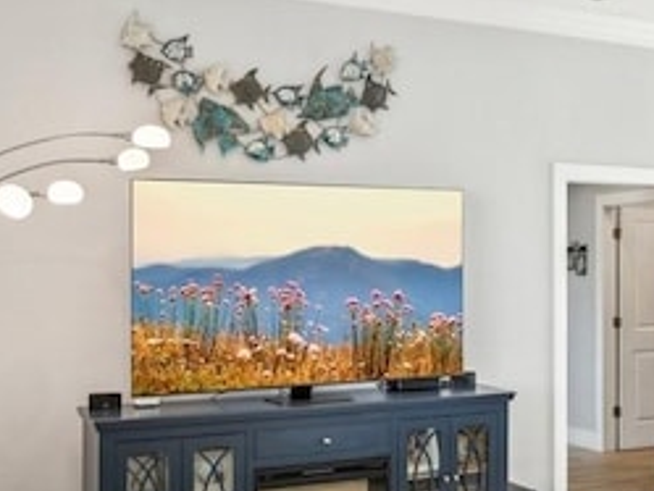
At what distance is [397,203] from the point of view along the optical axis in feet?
16.9

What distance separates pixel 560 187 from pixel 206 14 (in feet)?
7.35

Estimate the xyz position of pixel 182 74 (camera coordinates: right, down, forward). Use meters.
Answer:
(-0.67, -0.80, 4.81)

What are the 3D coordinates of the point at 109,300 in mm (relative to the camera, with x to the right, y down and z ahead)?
(-978, 253, 4614)

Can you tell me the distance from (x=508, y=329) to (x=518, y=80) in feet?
4.62

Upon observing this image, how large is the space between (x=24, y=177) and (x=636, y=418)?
5665 millimetres

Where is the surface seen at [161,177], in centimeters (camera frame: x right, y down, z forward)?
(-76, -31, 473)

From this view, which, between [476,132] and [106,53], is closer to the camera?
[106,53]

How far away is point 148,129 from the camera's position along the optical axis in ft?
12.9

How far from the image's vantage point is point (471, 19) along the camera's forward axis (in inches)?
217

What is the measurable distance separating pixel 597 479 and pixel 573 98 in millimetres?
2804

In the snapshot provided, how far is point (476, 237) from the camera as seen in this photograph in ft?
18.0

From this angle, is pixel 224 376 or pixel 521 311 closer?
pixel 224 376

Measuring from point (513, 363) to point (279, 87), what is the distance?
1.99 m

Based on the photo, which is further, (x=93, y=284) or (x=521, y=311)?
(x=521, y=311)

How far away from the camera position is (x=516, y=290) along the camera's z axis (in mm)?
5574

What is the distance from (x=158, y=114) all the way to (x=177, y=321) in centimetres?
97

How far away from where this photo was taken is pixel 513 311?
556 centimetres

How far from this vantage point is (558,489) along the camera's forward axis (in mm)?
5637

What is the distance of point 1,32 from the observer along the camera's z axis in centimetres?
450

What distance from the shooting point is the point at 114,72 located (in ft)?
15.4
